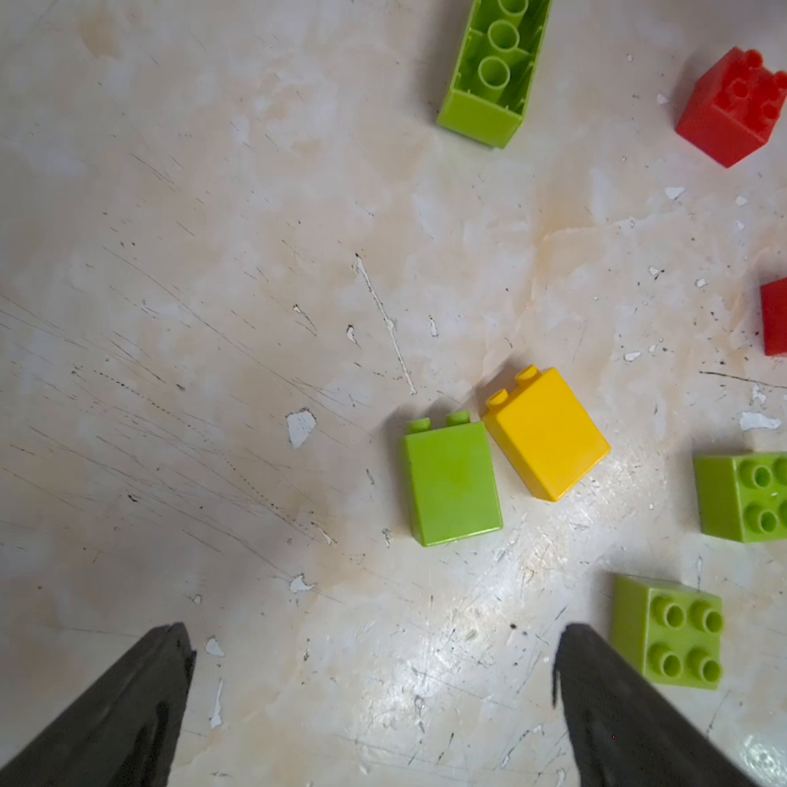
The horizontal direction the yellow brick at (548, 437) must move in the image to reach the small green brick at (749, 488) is right.
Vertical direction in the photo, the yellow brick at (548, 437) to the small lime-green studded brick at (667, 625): down.
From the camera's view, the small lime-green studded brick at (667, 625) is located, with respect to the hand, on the right.
